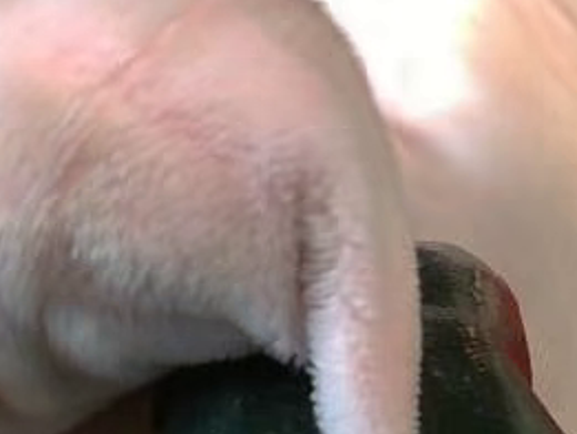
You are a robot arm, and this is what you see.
Q1. Need depth of point (149,111) from the camera.
a. 6 cm
b. 4 cm
c. 9 cm
A1. a

Q2. Please tell me the depth of point (47,16) as seen from the camera.
a. 18 cm
b. 11 cm
c. 6 cm
d. 4 cm
A2. c

Q3. How far does point (348,302) lie from the point of view of this shot?
a. 10 cm
b. 6 cm
c. 19 cm
d. 33 cm
A3. b

Q4. Can you estimate how far point (200,32) is from point (191,140)? (Unit: centimetres)
A4. 1 cm

Q5. How far apart, point to point, are point (348,302) and point (47,16)?
a. 6 cm
b. 3 cm
A5. b

Q6. How much distance separates the camera from point (200,32)?
a. 6 cm
b. 12 cm
A6. a

